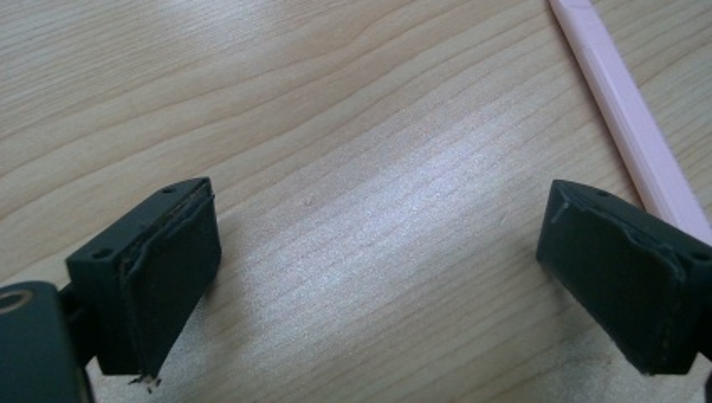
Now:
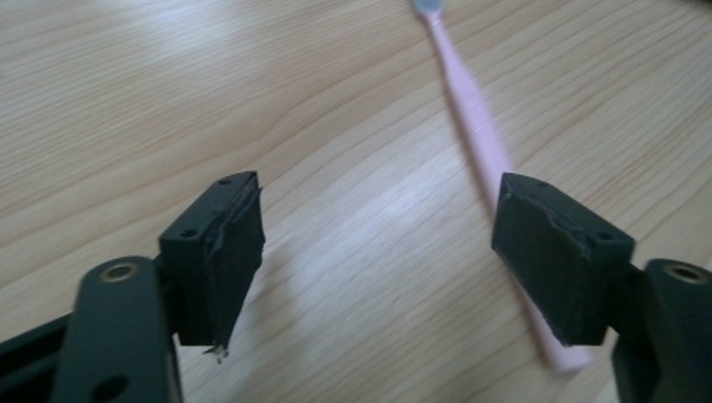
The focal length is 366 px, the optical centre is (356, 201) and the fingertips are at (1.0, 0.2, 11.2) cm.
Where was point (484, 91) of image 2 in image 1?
[599, 6]
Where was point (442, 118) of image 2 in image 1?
[545, 36]
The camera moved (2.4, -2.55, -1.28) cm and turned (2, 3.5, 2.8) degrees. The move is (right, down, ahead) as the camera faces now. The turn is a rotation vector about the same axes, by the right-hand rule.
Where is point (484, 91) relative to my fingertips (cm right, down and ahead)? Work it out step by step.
Same point in image 1: (599, 6)
Lens distortion: small
Without the rotation = (599, 6) rotated by (-2, -3.5, -2.8) degrees = (555, 18)
Disparity in y = 18 − 91 = -73 px
Pixels from centre = 18 − 201 = -183 px
Depth = (focal length × move down − pixels from centre × move ahead) ÷ disparity = (366 × (-2.55) − (-183) × (-1.28)) ÷ (-73) = (-933.3 − 234.24) ÷ (-73) = -1167.54 ÷ (-73) = 16.0 cm
Right of the camera = (x − centre x) × depth ÷ focal length = (484 − 356) × 16.0 ÷ 366 = 5.6 cm
Down from the camera = (y − centre y) × depth ÷ focal length = (91 − 201) × 16.0 ÷ 366 = -4.8 cm
From the fingertips = (right, down, depth) − fingertips = (5.6, -4.8, 16.0) − (1.0, 0.2, 11.2) = (4.6, -5.0, 4.8) cm
If I closed now, would that point be between the fingertips? no
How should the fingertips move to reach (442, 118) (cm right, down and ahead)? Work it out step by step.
Same point in image 1: (545, 36)
Lens distortion: small
Without the rotation = (545, 36) rotated by (-2, -3.5, -2.8) degrees = (507, 47)
Disparity in y = 47 − 118 = -71 px
Pixels from centre = 47 − 201 = -154 px
Depth = (focal length × move down − pixels from centre × move ahead) ÷ disparity = (366 × (-2.55) − (-154) × (-1.28)) ÷ (-71) = (-933.3 − 197.12) ÷ (-71) = -1130.42 ÷ (-71) = 15.9 cm
Right of the camera = (x − centre x) × depth ÷ focal length = (442 − 356) × 15.9 ÷ 366 = 3.7 cm
Down from the camera = (y − centre y) × depth ÷ focal length = (118 − 201) × 15.9 ÷ 366 = -3.6 cm
From the fingertips = (right, down, depth) − fingertips = (3.7, -3.6, 15.9) − (1.0, 0.2, 11.2) = (2.7, -3.8, 4.7) cm
If I closed now, would that point be between the fingertips? no
